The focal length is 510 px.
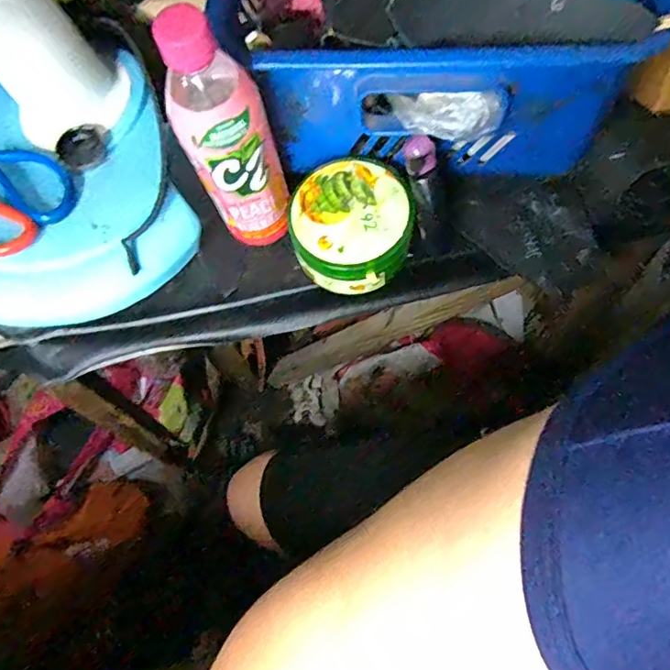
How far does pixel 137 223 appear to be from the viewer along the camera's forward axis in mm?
428

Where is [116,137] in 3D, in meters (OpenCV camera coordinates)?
(-0.190, -0.171, 0.459)

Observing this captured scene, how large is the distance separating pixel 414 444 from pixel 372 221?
29.08 inches

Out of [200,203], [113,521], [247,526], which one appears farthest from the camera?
[113,521]

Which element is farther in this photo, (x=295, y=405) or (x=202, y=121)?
(x=295, y=405)

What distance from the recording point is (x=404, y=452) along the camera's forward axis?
106.3cm

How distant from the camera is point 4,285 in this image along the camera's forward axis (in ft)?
1.391

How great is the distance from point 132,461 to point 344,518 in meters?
0.444

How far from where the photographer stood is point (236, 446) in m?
1.074

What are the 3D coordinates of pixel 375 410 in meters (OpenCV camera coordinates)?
(0.085, 0.159, 1.058)

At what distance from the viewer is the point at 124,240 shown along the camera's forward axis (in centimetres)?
42.3

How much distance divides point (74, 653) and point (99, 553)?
0.156 metres

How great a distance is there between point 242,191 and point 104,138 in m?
0.159

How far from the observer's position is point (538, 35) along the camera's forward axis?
348 millimetres

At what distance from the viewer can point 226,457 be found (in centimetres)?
107.1

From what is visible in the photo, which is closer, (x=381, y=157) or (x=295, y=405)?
(x=381, y=157)

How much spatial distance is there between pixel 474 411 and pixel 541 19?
2.506 feet

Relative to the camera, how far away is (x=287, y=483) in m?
1.087

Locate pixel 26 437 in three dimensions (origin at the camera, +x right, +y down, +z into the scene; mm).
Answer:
(-563, 189, 942)

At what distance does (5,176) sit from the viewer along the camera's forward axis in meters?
0.442

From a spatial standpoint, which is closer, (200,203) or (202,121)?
(202,121)

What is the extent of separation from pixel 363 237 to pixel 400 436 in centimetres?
72.7

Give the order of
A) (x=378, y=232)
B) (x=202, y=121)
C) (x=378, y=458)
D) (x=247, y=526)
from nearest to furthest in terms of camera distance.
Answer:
1. (x=202, y=121)
2. (x=378, y=232)
3. (x=247, y=526)
4. (x=378, y=458)
